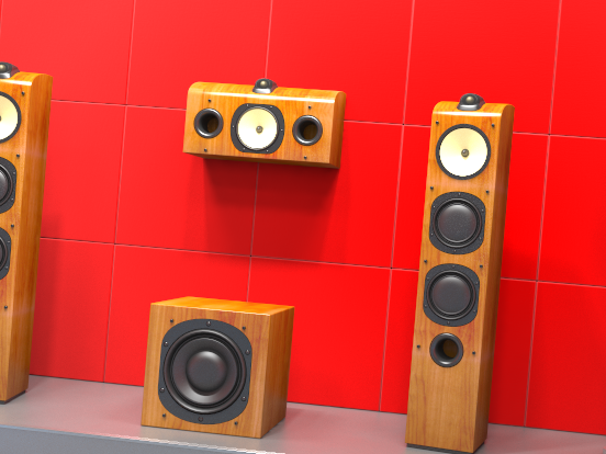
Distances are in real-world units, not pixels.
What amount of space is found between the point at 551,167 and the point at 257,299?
1.12 meters

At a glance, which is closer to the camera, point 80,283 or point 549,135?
point 549,135

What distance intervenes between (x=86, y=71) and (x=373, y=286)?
130 cm

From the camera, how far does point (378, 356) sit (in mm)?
3360

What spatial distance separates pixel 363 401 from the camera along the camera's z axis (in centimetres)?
337

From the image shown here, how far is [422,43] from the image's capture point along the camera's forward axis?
3346mm

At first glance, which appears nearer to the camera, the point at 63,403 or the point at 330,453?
the point at 330,453

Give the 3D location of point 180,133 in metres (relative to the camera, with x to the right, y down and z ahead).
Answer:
(-0.43, -0.33, 3.51)

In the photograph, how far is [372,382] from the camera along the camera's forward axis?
3362mm

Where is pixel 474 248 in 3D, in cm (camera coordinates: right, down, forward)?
(49, 6, 277)

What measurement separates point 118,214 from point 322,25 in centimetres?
99

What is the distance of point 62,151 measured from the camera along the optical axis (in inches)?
141

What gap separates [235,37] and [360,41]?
447mm

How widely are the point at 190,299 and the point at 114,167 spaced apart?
72 centimetres

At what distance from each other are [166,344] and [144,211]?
795mm

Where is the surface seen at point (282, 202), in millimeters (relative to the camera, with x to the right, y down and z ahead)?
(-70, -87, 3432)

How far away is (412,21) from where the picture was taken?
3356 mm

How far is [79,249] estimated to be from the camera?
3.57 m

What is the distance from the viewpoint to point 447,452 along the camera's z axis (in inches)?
110

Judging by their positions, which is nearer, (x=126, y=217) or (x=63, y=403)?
(x=63, y=403)

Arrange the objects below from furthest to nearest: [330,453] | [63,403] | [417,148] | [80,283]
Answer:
1. [80,283]
2. [417,148]
3. [63,403]
4. [330,453]

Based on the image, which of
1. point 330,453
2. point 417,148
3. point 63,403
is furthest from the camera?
point 417,148

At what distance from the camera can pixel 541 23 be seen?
3.27 meters
